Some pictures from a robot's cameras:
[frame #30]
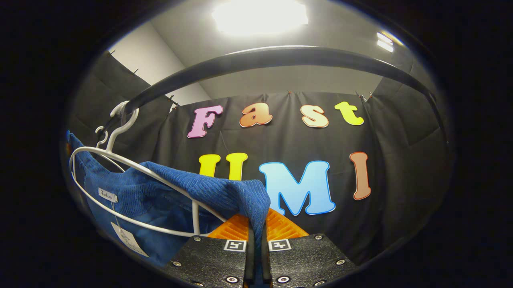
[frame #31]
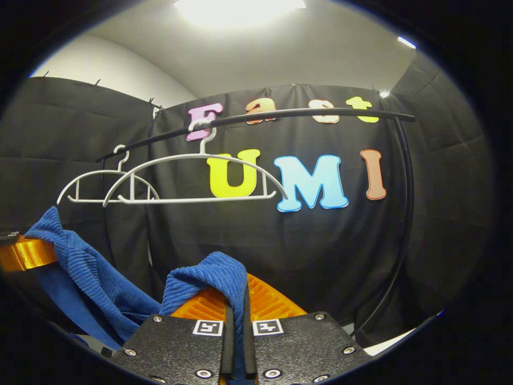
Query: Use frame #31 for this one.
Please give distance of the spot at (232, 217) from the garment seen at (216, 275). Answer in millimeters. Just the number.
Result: 722
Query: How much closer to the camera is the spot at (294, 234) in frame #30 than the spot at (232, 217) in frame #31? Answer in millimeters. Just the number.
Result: 742
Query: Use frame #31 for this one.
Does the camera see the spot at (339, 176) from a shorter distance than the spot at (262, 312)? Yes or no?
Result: No
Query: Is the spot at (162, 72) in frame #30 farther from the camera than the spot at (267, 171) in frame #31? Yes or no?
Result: Yes
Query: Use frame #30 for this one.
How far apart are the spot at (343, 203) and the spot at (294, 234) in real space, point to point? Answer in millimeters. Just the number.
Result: 549
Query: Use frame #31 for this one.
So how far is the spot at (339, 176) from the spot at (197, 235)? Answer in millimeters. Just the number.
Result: 800
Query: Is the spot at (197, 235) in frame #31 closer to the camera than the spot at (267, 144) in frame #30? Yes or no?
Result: No
